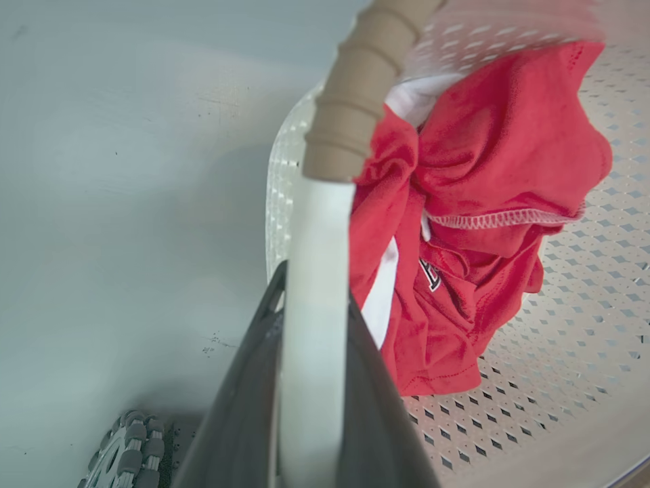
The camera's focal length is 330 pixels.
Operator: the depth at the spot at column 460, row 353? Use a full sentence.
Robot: Along the camera's viewing axis, the spot at column 460, row 353 is 21.0 cm out.
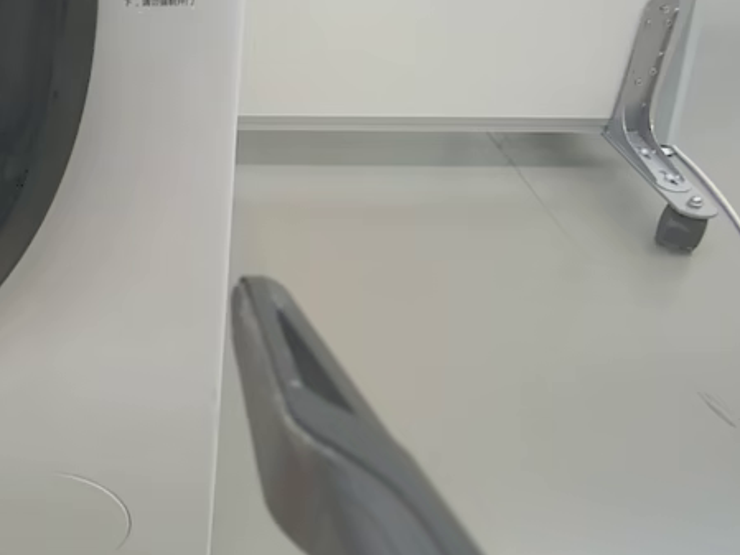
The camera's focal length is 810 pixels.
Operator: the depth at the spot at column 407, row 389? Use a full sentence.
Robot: Along the camera's viewing axis, the spot at column 407, row 389 is 77.6 cm out.
